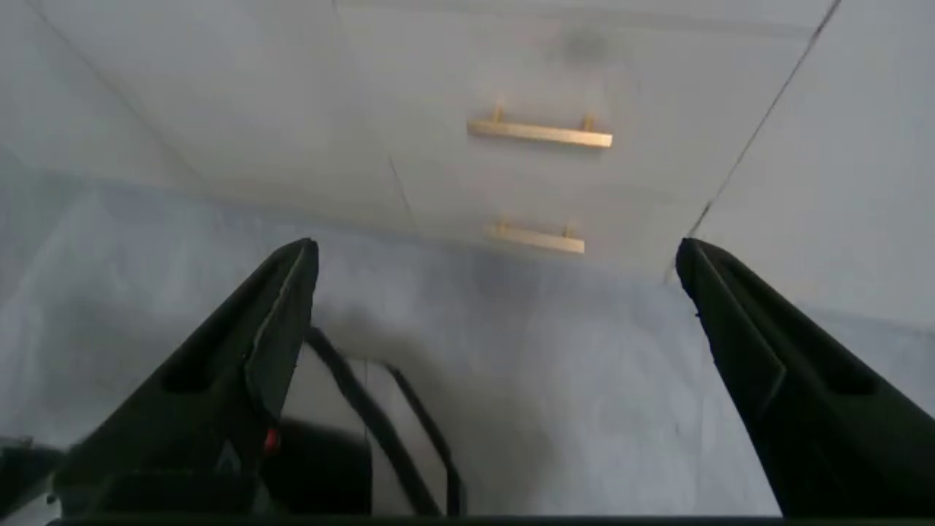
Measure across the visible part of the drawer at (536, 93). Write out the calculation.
Physical span: about 38.2 cm
Endpoints: (363, 77), (763, 116)
Apparent span = sqrt((763 - 363)^2 + (116 - 77)^2) = 402 px
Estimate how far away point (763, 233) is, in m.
0.56
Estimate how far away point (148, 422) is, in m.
0.08
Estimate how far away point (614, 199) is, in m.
0.57
